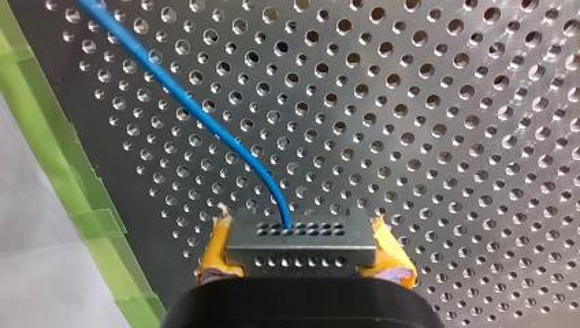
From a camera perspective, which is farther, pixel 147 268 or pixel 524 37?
pixel 147 268

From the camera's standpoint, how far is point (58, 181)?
1.058 ft

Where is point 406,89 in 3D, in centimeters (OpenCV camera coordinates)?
(7.2, -5.4, 25.8)

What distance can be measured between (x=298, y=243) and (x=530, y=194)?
23.2cm

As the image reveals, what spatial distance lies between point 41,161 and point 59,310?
0.547ft

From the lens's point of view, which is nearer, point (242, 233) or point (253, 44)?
point (242, 233)

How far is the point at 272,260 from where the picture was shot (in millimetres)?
114

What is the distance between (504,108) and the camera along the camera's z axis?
0.263 m

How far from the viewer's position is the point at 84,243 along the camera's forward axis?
0.351 meters

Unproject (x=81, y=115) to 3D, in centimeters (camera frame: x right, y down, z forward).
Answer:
(-14.9, -4.3, 29.3)

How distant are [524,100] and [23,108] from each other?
1.107 ft

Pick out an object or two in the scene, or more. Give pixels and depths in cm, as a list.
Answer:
- connector [301,241]: 11.4 cm

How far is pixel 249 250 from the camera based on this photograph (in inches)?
4.43

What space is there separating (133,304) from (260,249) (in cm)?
31.1

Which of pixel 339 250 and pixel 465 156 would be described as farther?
pixel 465 156

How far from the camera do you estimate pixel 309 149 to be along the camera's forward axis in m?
0.284

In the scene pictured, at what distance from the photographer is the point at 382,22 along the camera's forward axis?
242mm

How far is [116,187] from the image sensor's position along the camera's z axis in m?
0.318
